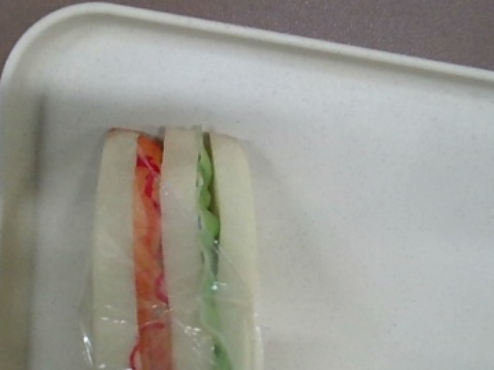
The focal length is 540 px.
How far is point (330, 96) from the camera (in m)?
0.191
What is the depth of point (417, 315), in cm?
21.3
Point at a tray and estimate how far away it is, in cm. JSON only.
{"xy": [467, 227], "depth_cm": 20.5}
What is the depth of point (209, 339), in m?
0.137
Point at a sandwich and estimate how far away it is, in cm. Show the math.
Position in the image: (174, 334)
Edge pixels: (90, 339), (257, 334)
Span in the image = √((257 - 90)² + (339 - 334)²) = 167 px
True span ≈ 4.4 cm
Depth = focal length × true span / span in the image = 540 × 4.4 / 167 = 14.2 cm
